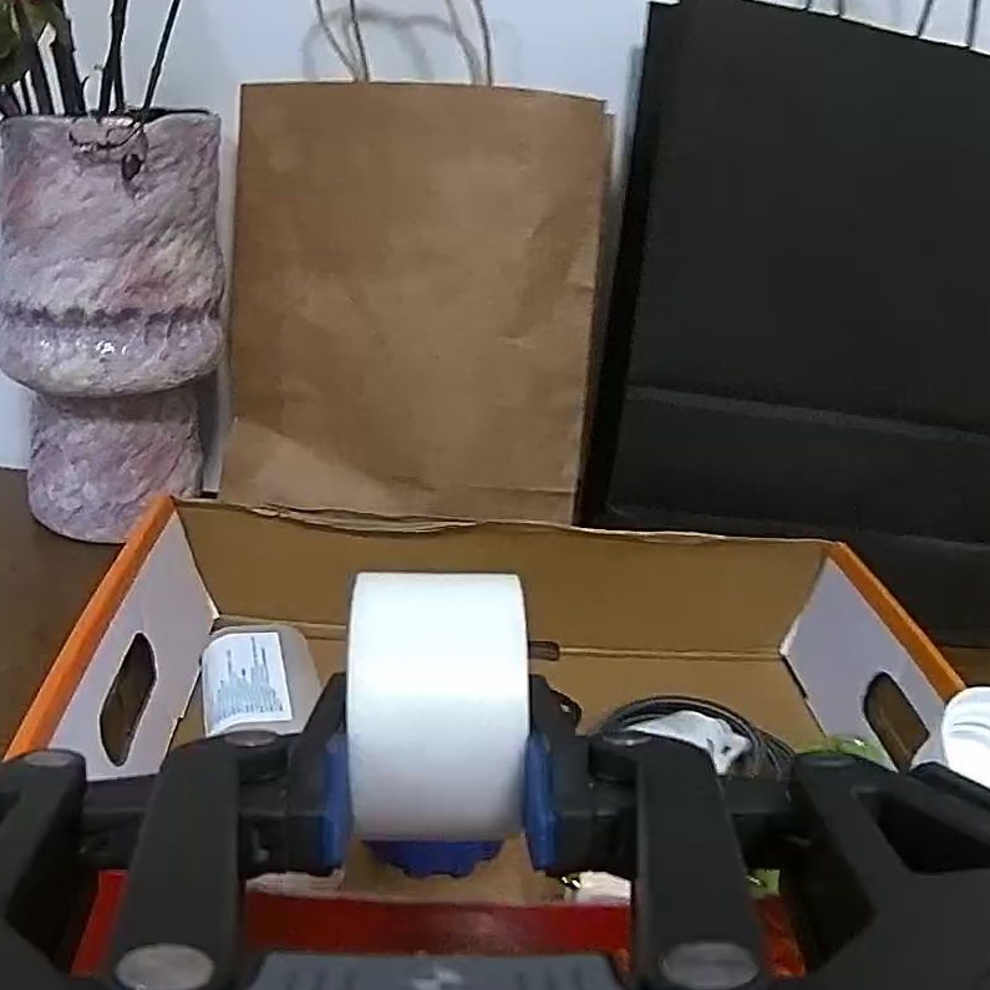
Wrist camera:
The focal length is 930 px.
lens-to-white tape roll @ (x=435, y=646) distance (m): 0.129
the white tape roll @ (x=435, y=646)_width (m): 0.025
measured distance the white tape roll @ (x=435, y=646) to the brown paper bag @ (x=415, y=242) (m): 0.386
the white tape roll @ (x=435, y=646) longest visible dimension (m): 0.040
